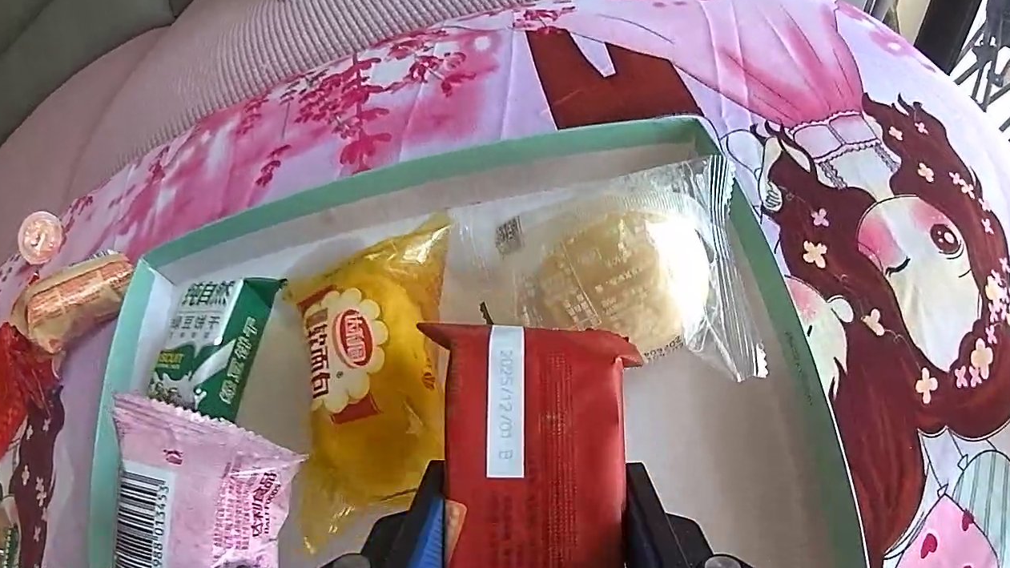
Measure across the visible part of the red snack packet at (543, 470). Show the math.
Physical size ≈ 3.9 cm
Edges: (446, 468), (624, 472)
Size in pixels = √((624 - 446)² + (472 - 468)²) = 178 px
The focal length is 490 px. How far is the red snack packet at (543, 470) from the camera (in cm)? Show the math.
Depth = focal length · physical size / size in pixels = 490 · 3.9 / 178 = 10.7 cm
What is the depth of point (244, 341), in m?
0.19
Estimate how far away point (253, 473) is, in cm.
11.4
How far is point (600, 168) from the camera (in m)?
0.20
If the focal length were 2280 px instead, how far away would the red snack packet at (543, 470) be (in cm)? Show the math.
Depth = focal length · physical size / size in pixels = 2280 · 3.9 / 178 = 50.0 cm
